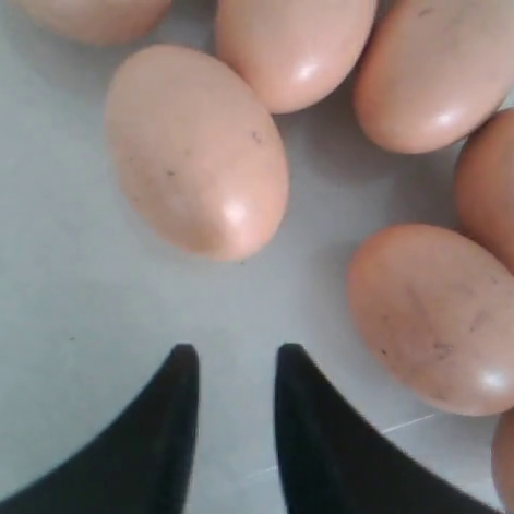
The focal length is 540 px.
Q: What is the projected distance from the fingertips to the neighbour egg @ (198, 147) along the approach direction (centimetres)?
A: 1.8 centimetres.
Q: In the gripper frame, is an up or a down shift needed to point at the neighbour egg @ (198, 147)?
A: Up.
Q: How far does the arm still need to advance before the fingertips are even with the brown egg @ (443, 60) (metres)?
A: Approx. 0.041 metres.
